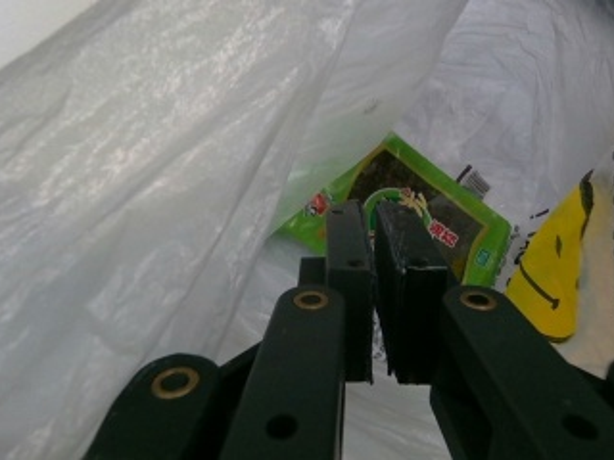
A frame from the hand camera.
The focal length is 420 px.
> At what distance from the camera does the green packet near (451, 215) appear?
A: 19.8 centimeters B: 27.8 centimeters
B: 27.8 centimeters
> distance camera the spot at (50, 181)
A: 49.7 centimeters B: 70.8 centimeters C: 24.5 centimeters D: 34.9 centimeters
C: 24.5 centimeters
> From where the camera sits, does the spot at (321, 100) lie nearer than the spot at (16, 422)?
A: Yes B: No
B: No
> How far does the camera sit from the spot at (519, 342)?
A: 6.3 centimeters B: 22.4 centimeters C: 14.6 centimeters D: 9.6 centimeters
A: 6.3 centimeters
> What distance separates the spot at (137, 23) from the camera?
A: 3.4 centimeters B: 29.4 centimeters C: 14.3 centimeters D: 6.9 centimeters
B: 29.4 centimeters
> distance from camera to the spot at (77, 169)?
A: 53.3 centimeters B: 25.0 centimeters C: 11.8 centimeters D: 5.5 centimeters
B: 25.0 centimeters
> How far does the spot at (405, 98) lie from the point of view of this shot?
A: 32.4 centimeters B: 52.2 centimeters C: 12.5 centimeters D: 20.1 centimeters
A: 32.4 centimeters
